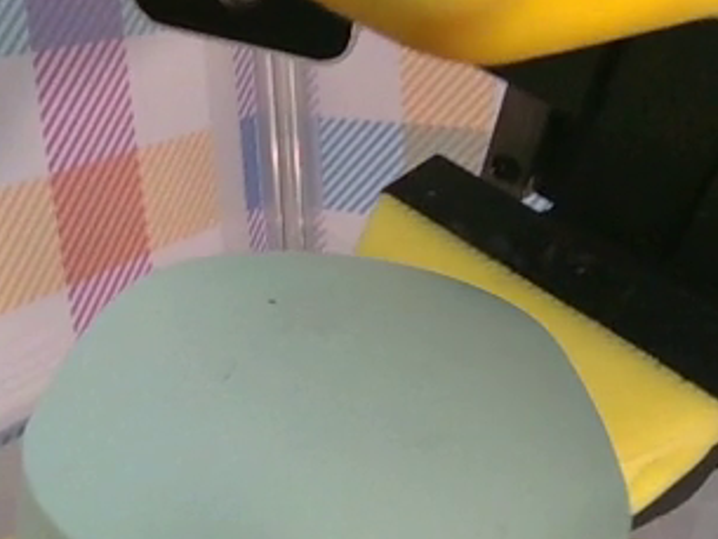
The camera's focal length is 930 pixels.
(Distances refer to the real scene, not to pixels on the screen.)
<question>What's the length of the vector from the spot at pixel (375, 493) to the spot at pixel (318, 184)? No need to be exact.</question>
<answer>Approximately 83 cm.</answer>
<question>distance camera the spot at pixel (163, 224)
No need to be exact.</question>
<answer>About 77 cm from the camera.</answer>
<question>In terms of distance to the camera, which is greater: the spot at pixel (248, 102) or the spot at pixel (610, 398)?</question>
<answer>The spot at pixel (248, 102) is further.</answer>
